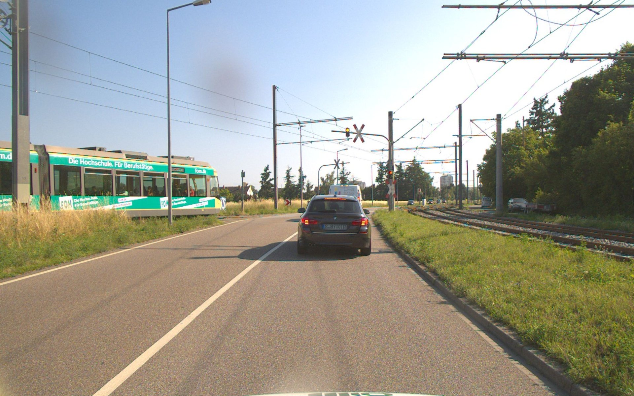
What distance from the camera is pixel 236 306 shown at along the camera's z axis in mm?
7236

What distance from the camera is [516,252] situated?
982 centimetres

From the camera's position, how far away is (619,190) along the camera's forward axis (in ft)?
112

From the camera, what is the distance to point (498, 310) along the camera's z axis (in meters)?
6.50

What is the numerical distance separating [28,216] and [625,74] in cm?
4273

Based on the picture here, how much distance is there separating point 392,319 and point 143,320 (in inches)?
119

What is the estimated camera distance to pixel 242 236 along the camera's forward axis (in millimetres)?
18423

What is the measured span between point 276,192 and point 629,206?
88.9 ft

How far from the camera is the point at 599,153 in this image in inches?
1303

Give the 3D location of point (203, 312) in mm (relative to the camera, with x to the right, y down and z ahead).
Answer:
(-1544, 1451, 6930)

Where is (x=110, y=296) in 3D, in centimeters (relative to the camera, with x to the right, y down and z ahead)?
(-313, 144, 788)

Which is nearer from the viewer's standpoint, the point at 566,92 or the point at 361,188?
the point at 361,188

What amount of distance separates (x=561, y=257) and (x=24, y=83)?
15472mm

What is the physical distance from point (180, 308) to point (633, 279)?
575cm

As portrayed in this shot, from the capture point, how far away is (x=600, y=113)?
3987cm

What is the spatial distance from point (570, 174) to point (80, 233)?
123ft

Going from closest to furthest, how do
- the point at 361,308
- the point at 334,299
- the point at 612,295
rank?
1. the point at 612,295
2. the point at 361,308
3. the point at 334,299

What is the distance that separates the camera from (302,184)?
57.2 meters

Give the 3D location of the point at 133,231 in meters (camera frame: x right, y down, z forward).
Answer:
(-6.34, 1.16, 17.87)

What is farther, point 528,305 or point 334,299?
point 334,299

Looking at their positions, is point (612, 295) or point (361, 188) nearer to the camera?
point (612, 295)

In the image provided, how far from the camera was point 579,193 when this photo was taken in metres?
40.9

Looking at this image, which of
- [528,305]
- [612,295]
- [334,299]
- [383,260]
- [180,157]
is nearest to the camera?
[612,295]
